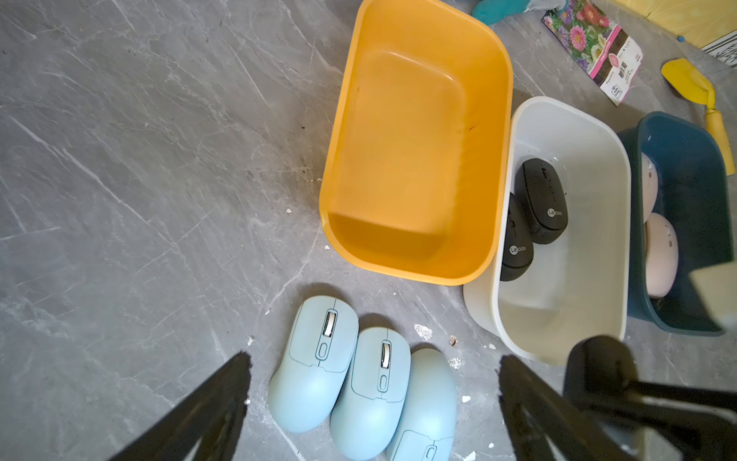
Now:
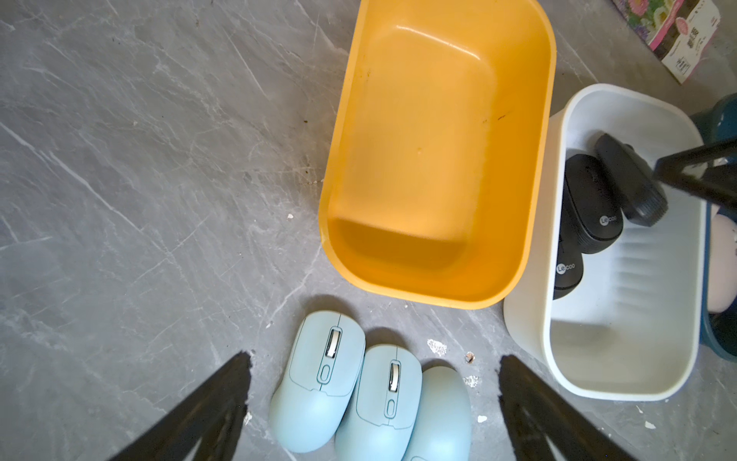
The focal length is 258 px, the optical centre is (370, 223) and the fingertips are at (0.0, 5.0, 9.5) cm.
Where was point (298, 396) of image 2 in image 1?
[297, 373]
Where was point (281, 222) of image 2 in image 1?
[281, 216]
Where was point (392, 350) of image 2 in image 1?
[383, 332]
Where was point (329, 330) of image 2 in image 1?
[326, 312]
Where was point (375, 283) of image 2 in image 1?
[371, 262]
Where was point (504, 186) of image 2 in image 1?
[474, 184]
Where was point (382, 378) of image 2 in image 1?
[375, 356]
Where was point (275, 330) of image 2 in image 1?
[274, 316]
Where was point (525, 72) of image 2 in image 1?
[489, 90]
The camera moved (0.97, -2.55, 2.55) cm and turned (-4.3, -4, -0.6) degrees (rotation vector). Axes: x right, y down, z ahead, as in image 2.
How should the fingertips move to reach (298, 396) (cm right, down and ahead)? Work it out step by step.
Match in image 1: (297, 373)
Lens distortion: small
With the camera's turn undone = (297, 373) rotated by (4.3, 4, 0.6) degrees = (317, 345)
Shift in y = 345 - 396 = -51 px
Pixels from centre = 345 - 223 = 122 px
Depth = (focal length * move down - pixels from centre * move ahead) / shift = (258 * (-2.55) - 122 * 2.55) / (-51) = (-657.9 - 311.1) / (-51) = -969 / (-51) = 19.0 cm
Right of the camera: about -5.3 cm
Down from the camera: about 11.9 cm
From the fingertips = (right, down, depth) - fingertips = (-5.3, 11.9, 19.0) - (0.0, 5.0, 9.5) = (-5.3, 6.9, 9.5) cm
Between the fingers? no
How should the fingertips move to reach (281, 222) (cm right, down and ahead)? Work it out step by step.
Match in image 1: (281, 216)
Lens distortion: small
With the camera's turn undone = (281, 216) rotated by (4.3, 4, 0.6) degrees = (301, 196)
Shift in y = 196 - 222 = -26 px
Pixels from centre = 196 - 223 = -27 px
Depth = (focal length * move down - pixels from centre * move ahead) / shift = (258 * (-2.55) - (-27) * 2.55) / (-26) = (-657.9 - (-68.85)) / (-26) = -589.05 / (-26) = 22.7 cm
Right of the camera = (x - centre x) * depth / focal length = (281 - 370) * 22.7 / 258 = -7.8 cm
Down from the camera = (y - centre y) * depth / focal length = (222 - 223) * 22.7 / 258 = -0.1 cm
From the fingertips = (right, down, depth) - fingertips = (-7.8, -0.1, 22.7) - (0.0, 5.0, 9.5) = (-7.8, -5.1, 13.2) cm
Between the fingers? no
